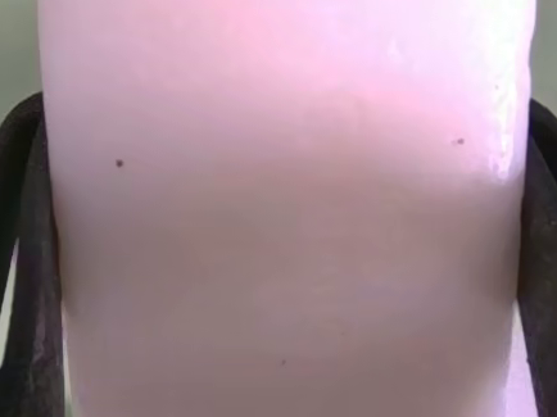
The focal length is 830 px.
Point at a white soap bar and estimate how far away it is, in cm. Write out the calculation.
Position in the image: (285, 25)
Edges: (56, 205), (521, 190)
Apparent span = sqrt((521 - 56)**2 + (205 - 190)**2) = 465 px
True span ~ 5.7 cm
Depth = focal length * true span / apparent span = 830 * 5.7 / 465 = 10.2 cm
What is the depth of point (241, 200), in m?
0.100
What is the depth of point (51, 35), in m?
0.098
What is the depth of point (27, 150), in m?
0.107
